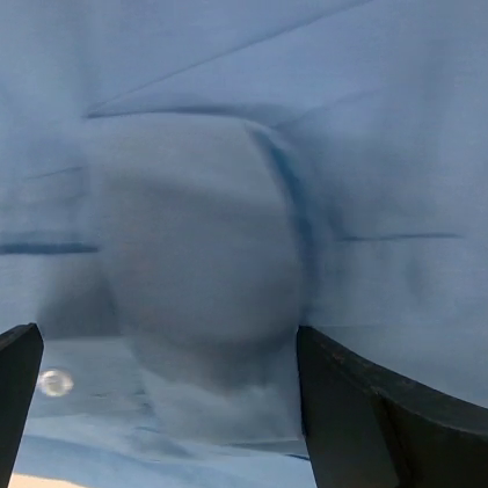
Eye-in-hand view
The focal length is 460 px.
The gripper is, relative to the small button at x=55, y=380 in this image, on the right.
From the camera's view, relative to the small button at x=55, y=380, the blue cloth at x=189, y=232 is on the right.
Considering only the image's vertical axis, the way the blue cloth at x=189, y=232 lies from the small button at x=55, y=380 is up.
